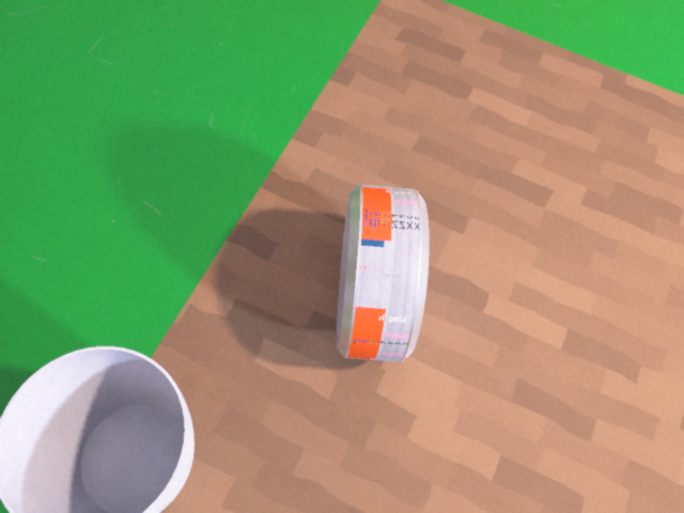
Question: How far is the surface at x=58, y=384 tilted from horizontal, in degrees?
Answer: roughly 85°

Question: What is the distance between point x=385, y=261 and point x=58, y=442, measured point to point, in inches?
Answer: roughly 6.6 inches

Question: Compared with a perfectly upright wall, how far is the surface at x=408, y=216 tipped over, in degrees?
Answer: roughly 76°

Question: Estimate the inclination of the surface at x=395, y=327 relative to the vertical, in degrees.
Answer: roughly 34°

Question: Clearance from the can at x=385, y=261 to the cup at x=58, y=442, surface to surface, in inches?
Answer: roughly 2.8 inches

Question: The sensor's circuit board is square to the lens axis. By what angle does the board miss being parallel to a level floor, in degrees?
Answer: roughly 25°

